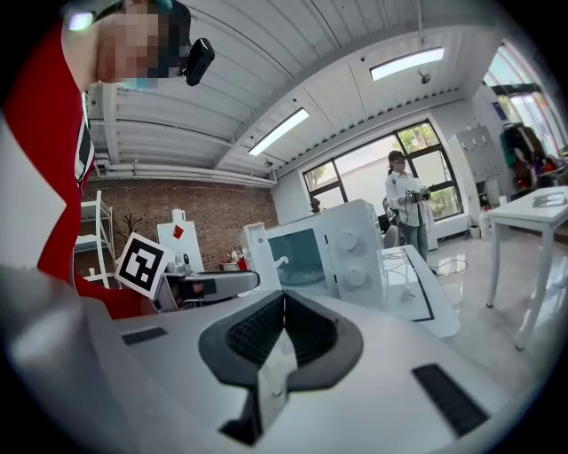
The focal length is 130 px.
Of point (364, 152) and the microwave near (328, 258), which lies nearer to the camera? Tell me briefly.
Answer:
It's the microwave near (328, 258).
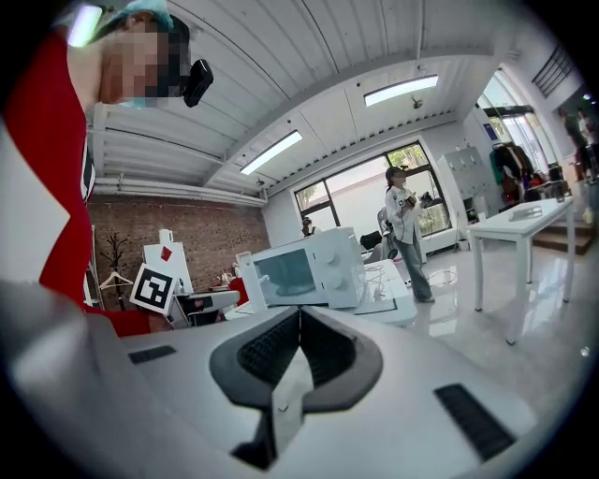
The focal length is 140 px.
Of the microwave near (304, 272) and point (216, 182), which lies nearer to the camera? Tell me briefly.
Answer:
It's the microwave near (304, 272).
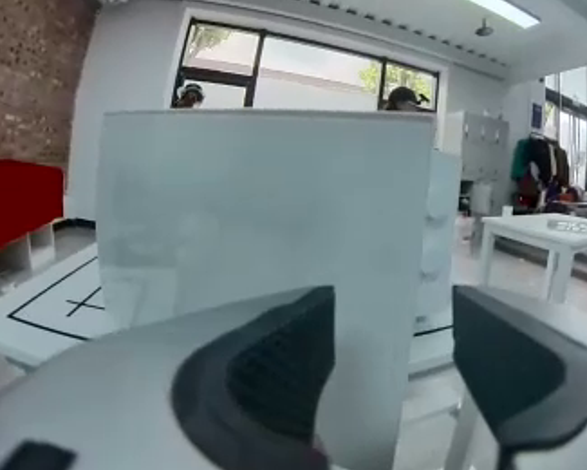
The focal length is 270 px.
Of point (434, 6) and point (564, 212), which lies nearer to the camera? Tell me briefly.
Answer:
It's point (434, 6).
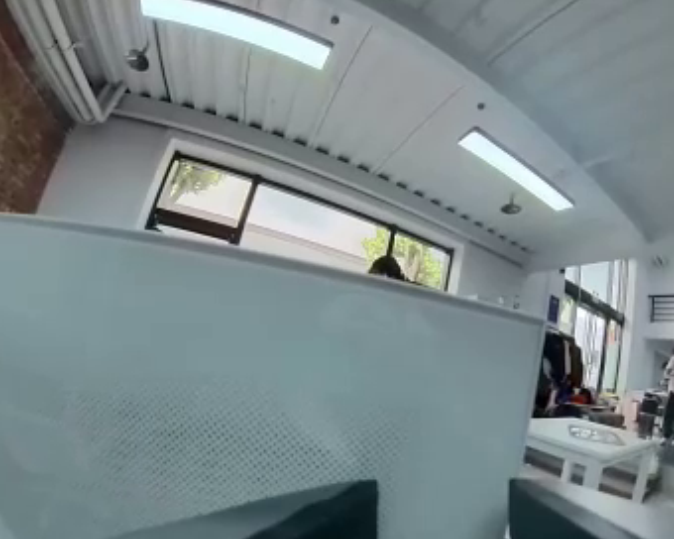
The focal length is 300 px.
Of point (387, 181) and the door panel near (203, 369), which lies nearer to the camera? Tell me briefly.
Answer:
It's the door panel near (203, 369).
